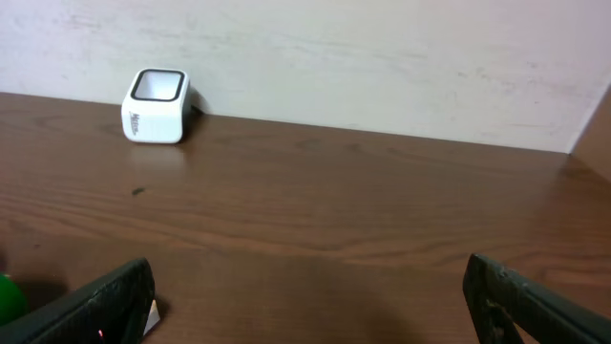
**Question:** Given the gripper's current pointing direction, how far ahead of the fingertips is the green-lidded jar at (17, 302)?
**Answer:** 0.083 meters.

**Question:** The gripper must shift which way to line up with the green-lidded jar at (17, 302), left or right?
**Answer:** Left.

